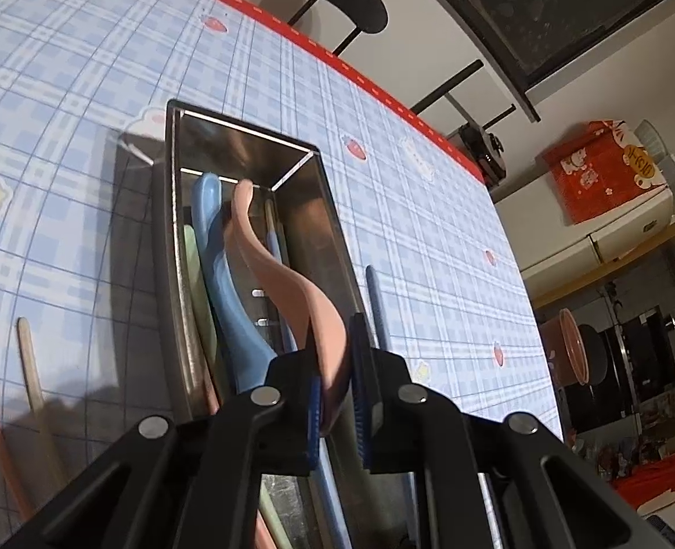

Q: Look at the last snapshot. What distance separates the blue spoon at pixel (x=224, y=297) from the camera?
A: 6.3 inches.
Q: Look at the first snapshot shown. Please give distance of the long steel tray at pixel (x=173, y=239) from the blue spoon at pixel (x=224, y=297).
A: 1.8 inches.
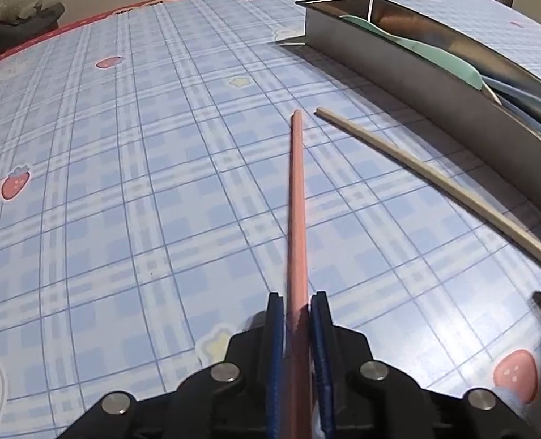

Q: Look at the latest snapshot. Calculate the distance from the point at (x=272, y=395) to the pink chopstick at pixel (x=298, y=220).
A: 3.7 inches.
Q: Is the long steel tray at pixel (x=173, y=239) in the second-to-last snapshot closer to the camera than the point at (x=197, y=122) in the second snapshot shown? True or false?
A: True.
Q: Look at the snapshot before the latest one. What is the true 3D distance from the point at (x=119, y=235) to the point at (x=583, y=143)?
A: 80.1 inches.
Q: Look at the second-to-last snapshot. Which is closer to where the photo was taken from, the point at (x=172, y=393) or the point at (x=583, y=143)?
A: The point at (x=172, y=393).
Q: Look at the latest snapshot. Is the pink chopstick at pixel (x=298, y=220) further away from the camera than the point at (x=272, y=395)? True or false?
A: True.
